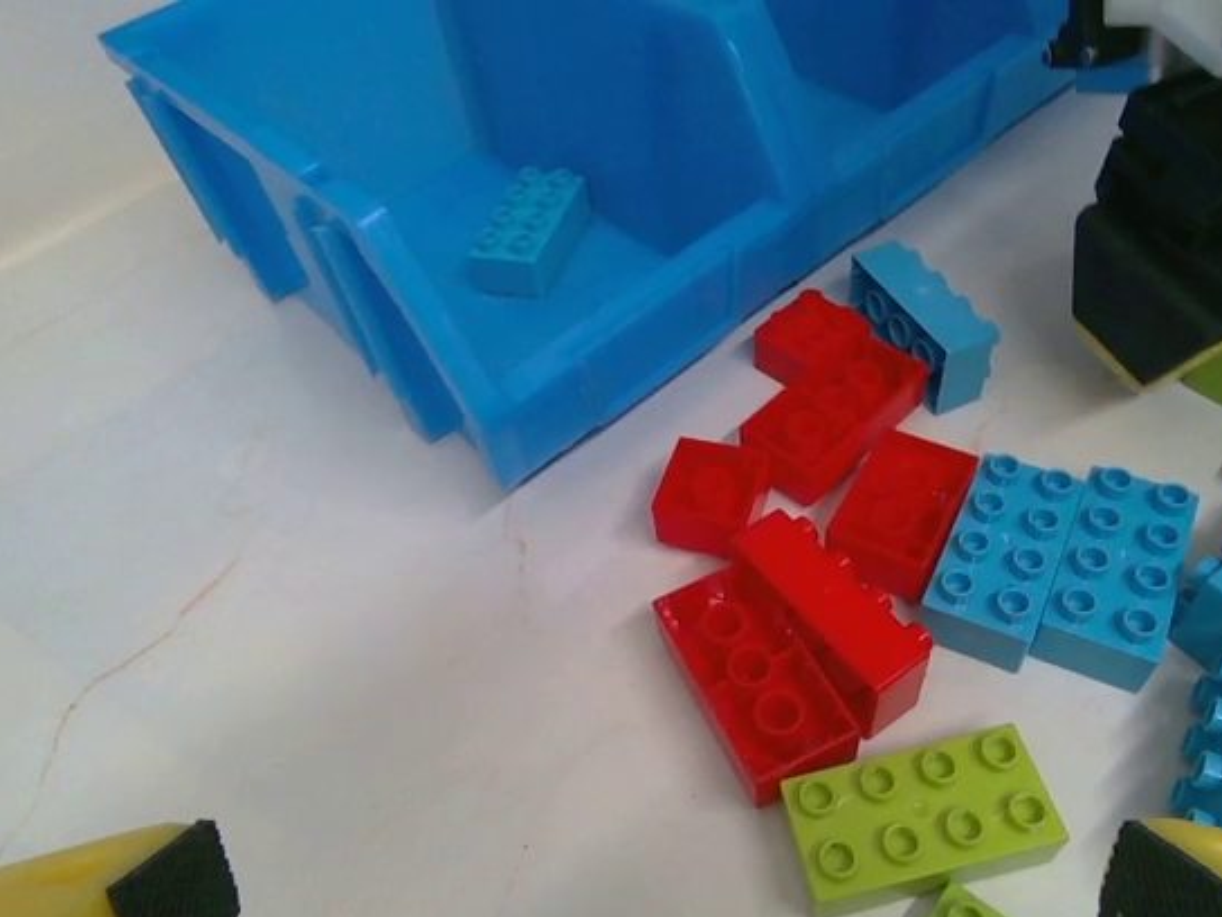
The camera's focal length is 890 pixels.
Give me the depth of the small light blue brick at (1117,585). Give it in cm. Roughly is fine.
Looks like 25 centimetres.

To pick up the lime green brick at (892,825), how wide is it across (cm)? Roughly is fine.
Best guess: 3 centimetres.

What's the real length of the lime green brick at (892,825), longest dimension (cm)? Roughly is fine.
It's about 6 centimetres long.

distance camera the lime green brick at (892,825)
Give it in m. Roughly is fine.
About 0.21 metres.

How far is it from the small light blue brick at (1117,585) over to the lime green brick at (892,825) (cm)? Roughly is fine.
About 10 centimetres, straight-line.

